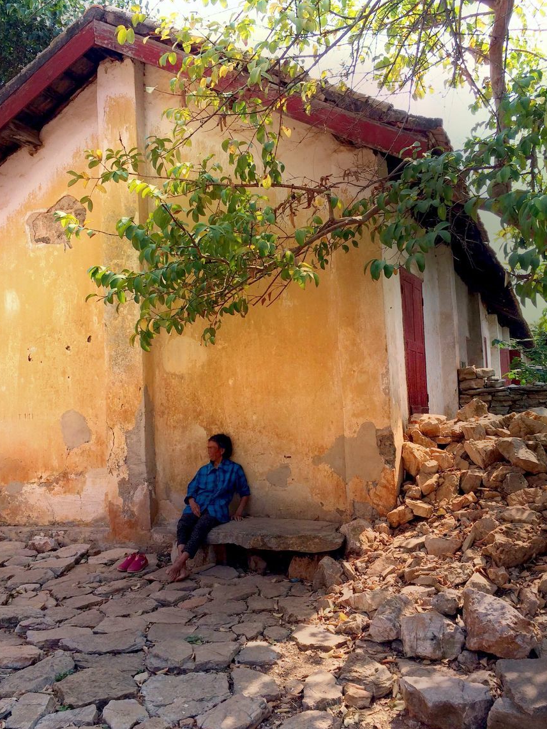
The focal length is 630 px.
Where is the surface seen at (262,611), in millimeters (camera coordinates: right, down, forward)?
(-83, 1780, 4556)

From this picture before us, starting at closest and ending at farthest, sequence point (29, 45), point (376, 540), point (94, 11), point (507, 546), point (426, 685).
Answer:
point (426, 685), point (507, 546), point (376, 540), point (94, 11), point (29, 45)

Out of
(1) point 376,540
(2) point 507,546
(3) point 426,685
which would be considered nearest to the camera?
(3) point 426,685

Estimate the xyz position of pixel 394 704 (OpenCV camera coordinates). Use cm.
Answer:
(60, 167, 313)

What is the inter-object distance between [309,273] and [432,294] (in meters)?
4.36

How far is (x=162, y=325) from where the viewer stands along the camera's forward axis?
519cm

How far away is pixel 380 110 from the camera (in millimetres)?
5012

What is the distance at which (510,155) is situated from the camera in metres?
3.49

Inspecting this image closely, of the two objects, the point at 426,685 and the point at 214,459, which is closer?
the point at 426,685

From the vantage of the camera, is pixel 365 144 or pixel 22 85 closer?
pixel 365 144

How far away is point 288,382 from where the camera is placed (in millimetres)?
5727

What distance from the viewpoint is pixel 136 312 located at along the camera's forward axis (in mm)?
6203

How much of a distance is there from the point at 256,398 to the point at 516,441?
2268 mm

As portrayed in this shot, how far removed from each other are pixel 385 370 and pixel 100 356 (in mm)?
2982

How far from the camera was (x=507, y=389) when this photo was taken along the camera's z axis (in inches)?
346

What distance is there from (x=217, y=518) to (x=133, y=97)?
4194 mm

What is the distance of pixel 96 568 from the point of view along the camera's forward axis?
223 inches

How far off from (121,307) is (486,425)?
3.62m

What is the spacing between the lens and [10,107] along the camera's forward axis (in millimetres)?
6380

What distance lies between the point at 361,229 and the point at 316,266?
0.57 m

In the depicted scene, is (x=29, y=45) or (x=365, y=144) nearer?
(x=365, y=144)

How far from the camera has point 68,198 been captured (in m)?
6.71

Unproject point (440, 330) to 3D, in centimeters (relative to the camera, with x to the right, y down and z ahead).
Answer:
(233, -47, 878)
